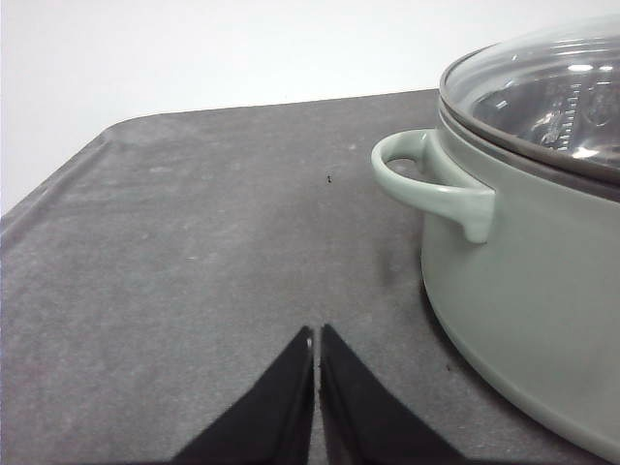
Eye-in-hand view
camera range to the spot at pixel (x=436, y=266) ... 0.247 m
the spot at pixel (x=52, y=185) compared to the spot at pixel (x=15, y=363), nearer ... The spot at pixel (x=15, y=363)
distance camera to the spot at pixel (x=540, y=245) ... 0.164 m
